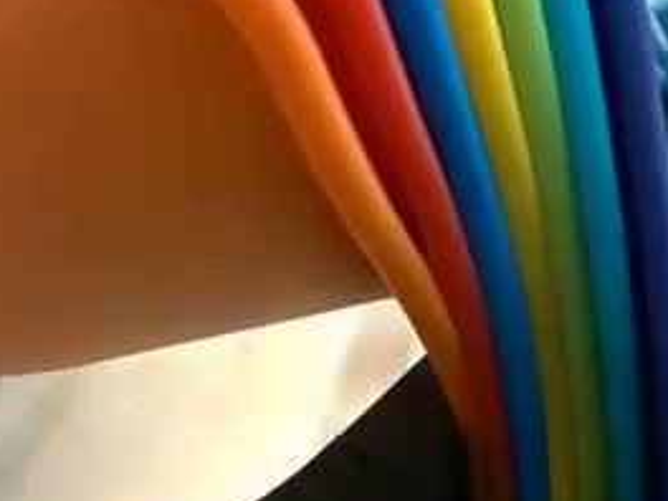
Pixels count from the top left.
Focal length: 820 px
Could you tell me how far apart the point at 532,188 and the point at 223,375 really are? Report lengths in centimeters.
around 23 cm

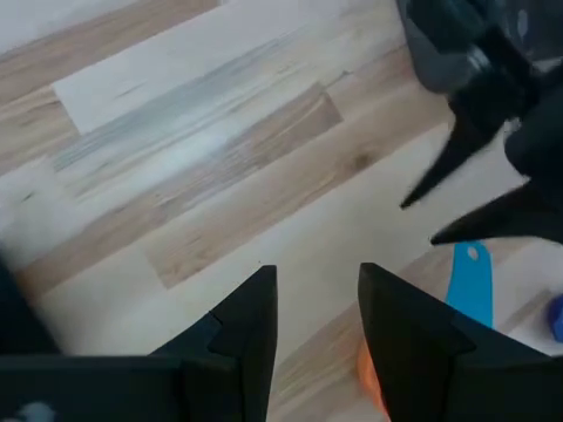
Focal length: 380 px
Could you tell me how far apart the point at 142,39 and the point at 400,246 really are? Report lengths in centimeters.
around 26 cm

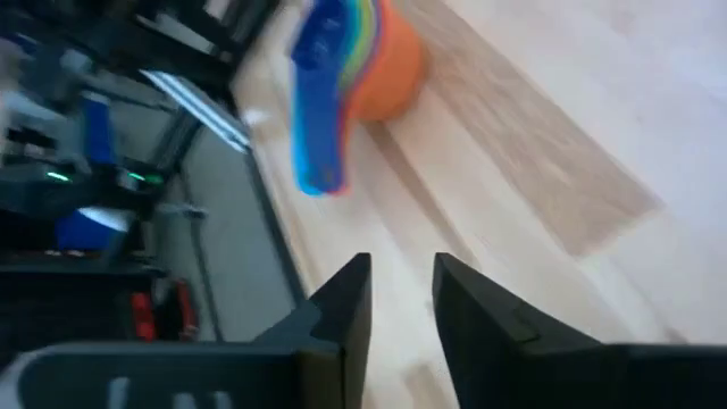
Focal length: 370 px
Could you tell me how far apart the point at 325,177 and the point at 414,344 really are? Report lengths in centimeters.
around 12 cm

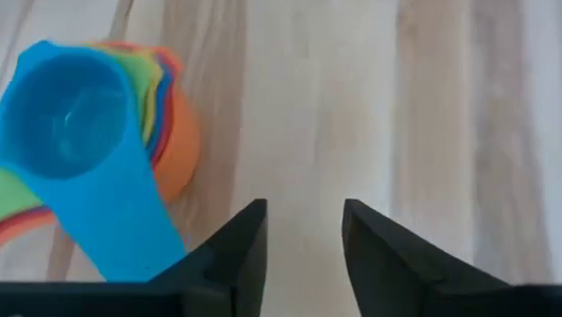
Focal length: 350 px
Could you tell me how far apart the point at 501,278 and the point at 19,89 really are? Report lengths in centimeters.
around 24 cm

